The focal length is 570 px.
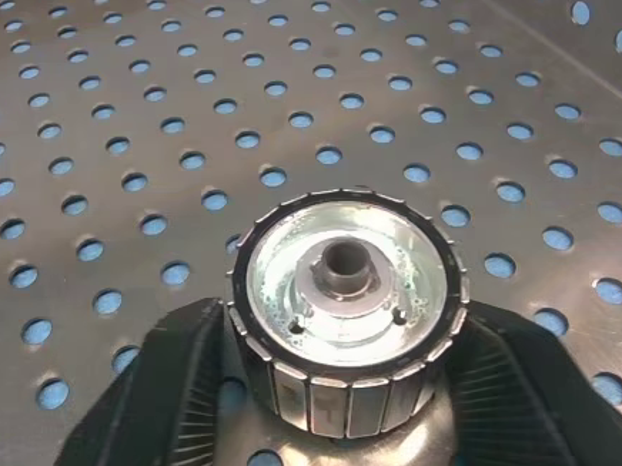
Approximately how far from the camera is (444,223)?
140 mm

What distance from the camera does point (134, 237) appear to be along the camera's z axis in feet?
0.457

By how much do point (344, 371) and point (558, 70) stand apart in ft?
0.444

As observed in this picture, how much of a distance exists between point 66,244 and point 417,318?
92mm

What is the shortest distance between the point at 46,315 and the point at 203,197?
0.049 metres

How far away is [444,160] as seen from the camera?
154mm

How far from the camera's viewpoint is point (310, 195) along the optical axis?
110 millimetres

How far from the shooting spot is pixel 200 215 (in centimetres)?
14.3

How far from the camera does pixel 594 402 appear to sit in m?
0.071

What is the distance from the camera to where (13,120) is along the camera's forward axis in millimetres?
168

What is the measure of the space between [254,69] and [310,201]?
87 millimetres

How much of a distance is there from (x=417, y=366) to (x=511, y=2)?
15.4 centimetres

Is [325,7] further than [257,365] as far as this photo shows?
Yes

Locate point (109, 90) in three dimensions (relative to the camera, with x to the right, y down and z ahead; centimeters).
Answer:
(-6.4, -4.5, 17.5)

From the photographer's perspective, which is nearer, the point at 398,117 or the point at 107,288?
the point at 107,288

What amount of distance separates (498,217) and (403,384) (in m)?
0.067

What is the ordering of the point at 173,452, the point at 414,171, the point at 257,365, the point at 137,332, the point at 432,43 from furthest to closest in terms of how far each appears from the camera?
the point at 432,43
the point at 414,171
the point at 137,332
the point at 257,365
the point at 173,452

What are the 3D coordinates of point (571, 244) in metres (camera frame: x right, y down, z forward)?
(0.061, 0.003, 0.138)

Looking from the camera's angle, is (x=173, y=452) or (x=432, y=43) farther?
(x=432, y=43)

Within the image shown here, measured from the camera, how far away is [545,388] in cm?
7.3

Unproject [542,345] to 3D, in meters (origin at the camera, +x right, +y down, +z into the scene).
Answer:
(0.033, 0.016, 0.084)

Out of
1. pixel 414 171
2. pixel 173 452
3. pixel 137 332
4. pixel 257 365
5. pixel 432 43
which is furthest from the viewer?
pixel 432 43

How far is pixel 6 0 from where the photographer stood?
0.214m
